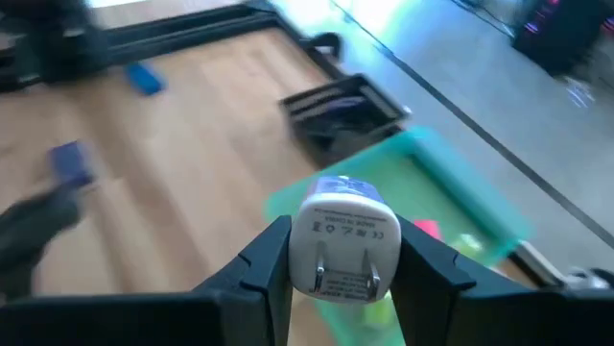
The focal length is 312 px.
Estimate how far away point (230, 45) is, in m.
0.569
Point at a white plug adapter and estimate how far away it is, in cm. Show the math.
Pixel: (344, 245)
Edge pixels: (291, 234), (400, 245)
Size in the image = sqrt((400 - 291)^2 + (245 - 234)^2) = 110 px
Real size ≈ 2.9 cm
Distance = focal length * real size / size in the image = 312 * 2.9 / 110 = 8.2 cm
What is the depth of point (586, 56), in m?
2.185
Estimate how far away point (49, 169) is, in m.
0.379
